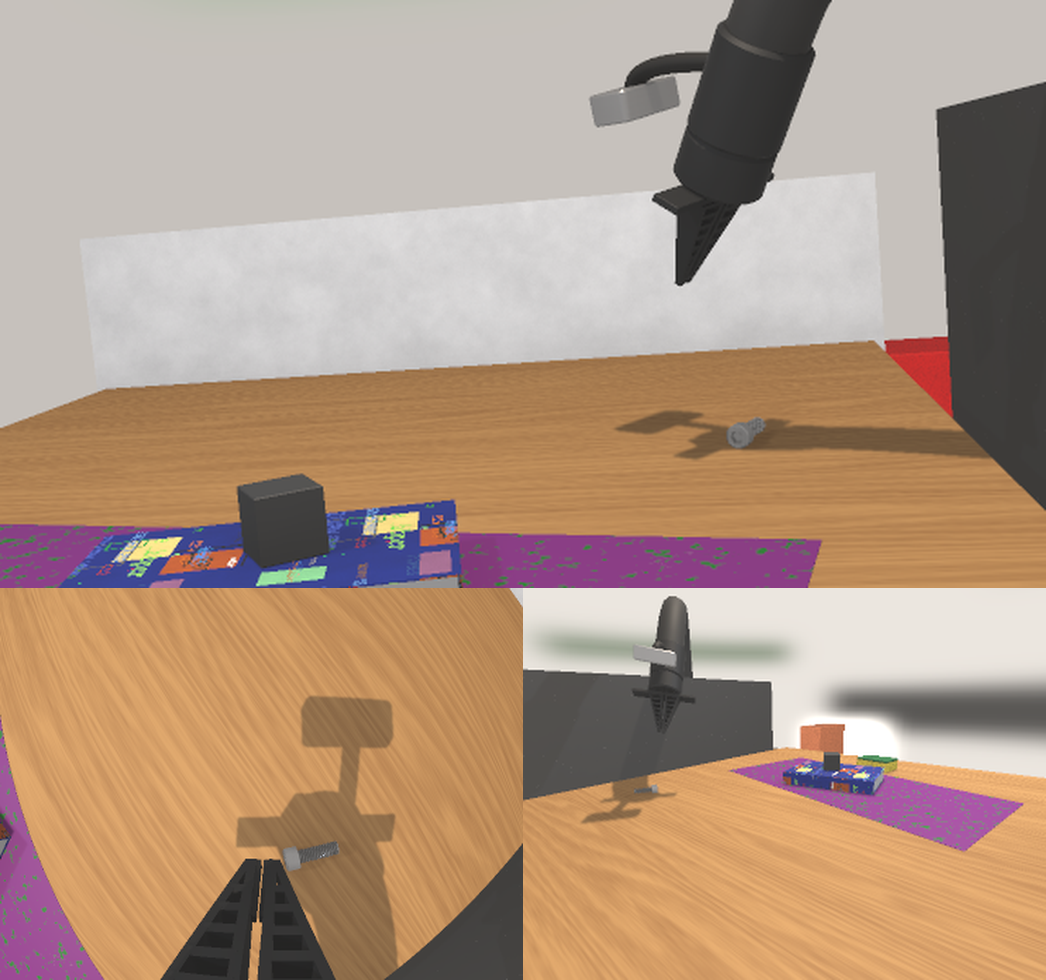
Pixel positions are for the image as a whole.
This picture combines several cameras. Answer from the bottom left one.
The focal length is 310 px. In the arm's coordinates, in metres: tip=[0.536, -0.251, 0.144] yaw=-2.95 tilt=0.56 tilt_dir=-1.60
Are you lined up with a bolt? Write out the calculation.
Bolt: pixel (308, 855)
Going straight down, the gripper lands at: (254, 833)
Error right in the picture ≈ 0.042 m
Error up in the picture ≈ -0.017 m
Picture right, in the arm's axes = (cos(yaw), sin(yaw)) = (cos(-2.95), sin(-2.95)) = (-0.982, -0.190)
Picture up, in the arm's axes = (-sin(yaw), cos(yaw)) = (0.190, -0.982)
Move = error right * picture right + error up * picture up = 0.042 * (-0.982, -0.190) + (-0.017) * (0.190, -0.982) = (-0.044, 0.009) m
Goal = tip + move = (0.536, -0.251) + (-0.044, 0.009) = (0.492, -0.242) m
Length of the move = sqrt((-0.044)^2 + 0.009^2) = 0.045 m
Lined up (within 0.02 m)? 0.045 >= 0.02, so no
